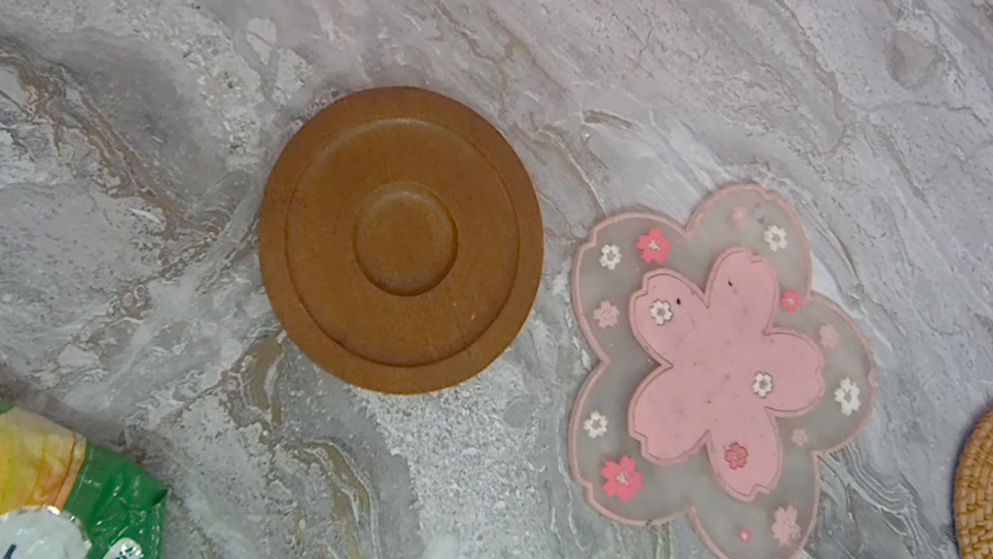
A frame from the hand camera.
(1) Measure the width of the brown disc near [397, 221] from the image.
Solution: I'd estimate 10.7 cm.
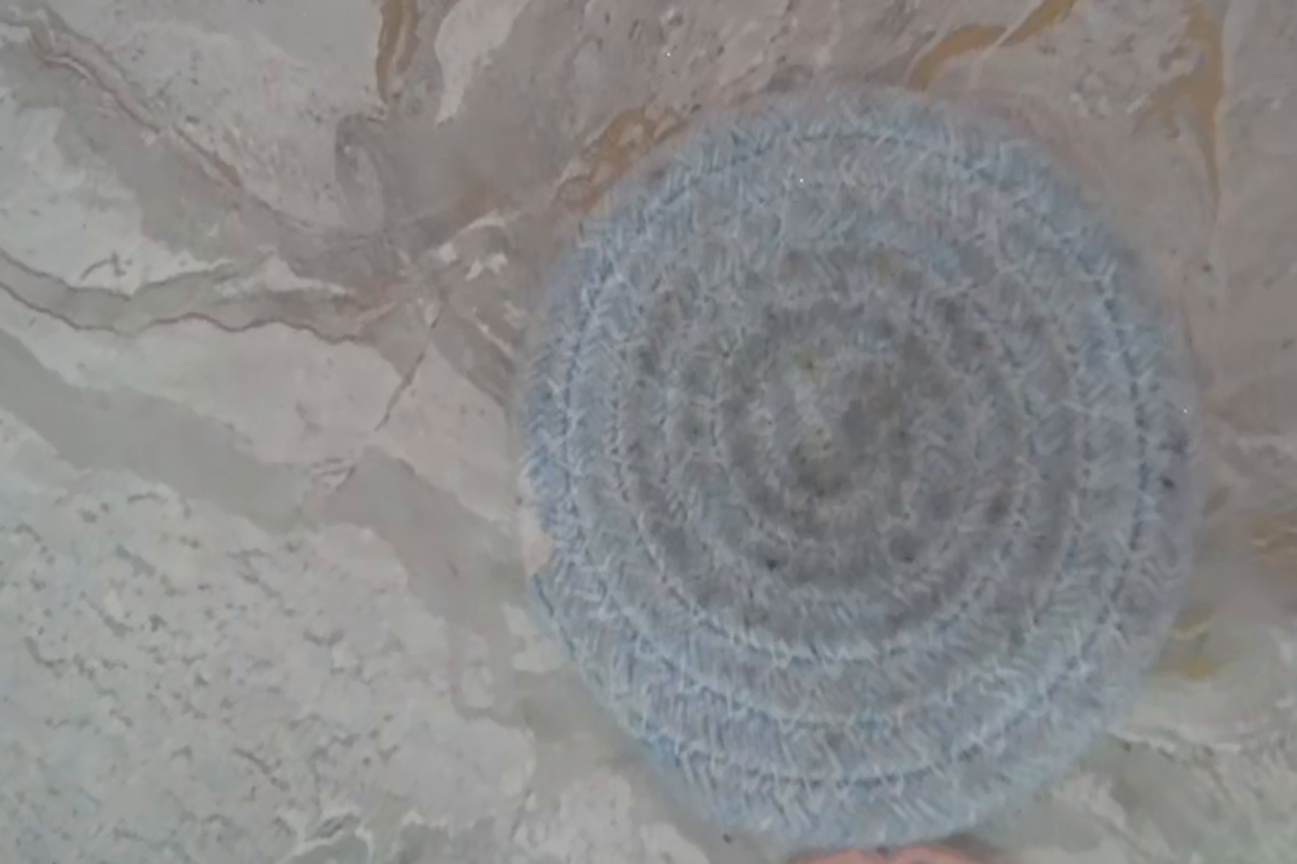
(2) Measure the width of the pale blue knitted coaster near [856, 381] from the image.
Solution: I'd estimate 10.3 cm.
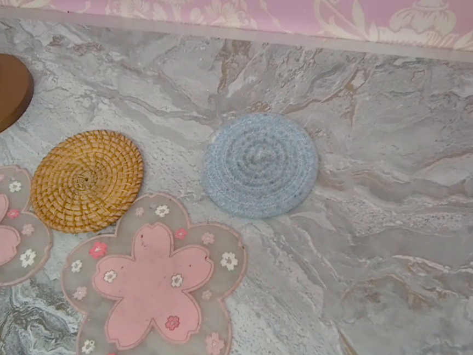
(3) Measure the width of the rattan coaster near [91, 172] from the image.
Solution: I'd estimate 10.8 cm.
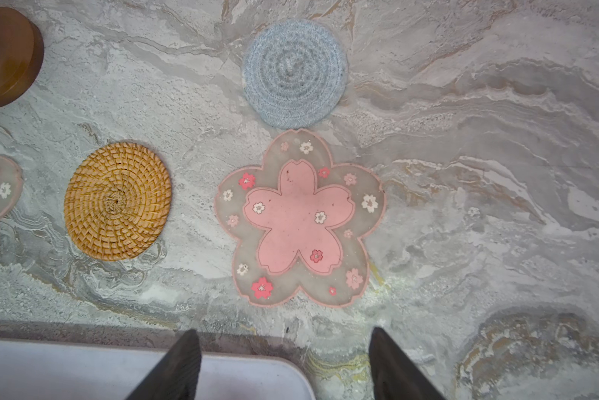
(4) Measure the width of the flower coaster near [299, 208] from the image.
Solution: I'd estimate 14.8 cm.
